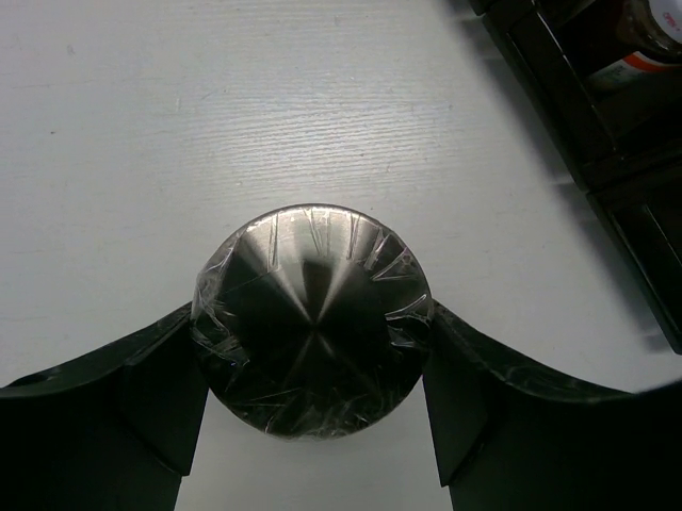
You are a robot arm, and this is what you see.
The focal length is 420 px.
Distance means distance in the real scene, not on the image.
1. Distance between point 656,242 and point 468,311 please
113 millimeters.
2. Guess how far point 333,334 is from the lens.
115 millimeters.
3. So how far away from us is point 298,251 in this picture?
115 millimeters.
4. closest to cam between point 468,311 and point 165,353?
Point 165,353.
5. Give the depth of point 656,242 relative to the camera.
236 millimeters.
